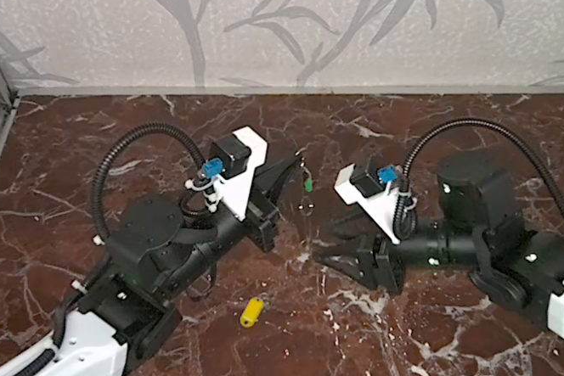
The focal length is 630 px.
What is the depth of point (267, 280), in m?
0.981
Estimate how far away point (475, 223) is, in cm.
61.7
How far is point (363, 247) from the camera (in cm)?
66.3
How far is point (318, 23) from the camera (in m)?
1.164
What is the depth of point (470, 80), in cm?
127.7
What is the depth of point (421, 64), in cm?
124.4
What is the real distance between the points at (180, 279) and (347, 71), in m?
0.728
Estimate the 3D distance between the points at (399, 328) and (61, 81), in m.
0.807
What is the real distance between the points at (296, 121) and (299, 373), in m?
0.477
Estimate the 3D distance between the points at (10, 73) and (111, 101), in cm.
20.7
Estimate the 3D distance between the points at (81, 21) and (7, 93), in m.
0.236
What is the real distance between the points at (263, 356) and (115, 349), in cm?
39.5
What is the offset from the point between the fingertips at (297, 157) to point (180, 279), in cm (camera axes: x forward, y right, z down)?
-7.9, -11.9, 12.0
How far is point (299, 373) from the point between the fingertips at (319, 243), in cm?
26.0
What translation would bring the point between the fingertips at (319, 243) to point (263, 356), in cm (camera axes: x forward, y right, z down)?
16.7, -7.0, 19.0
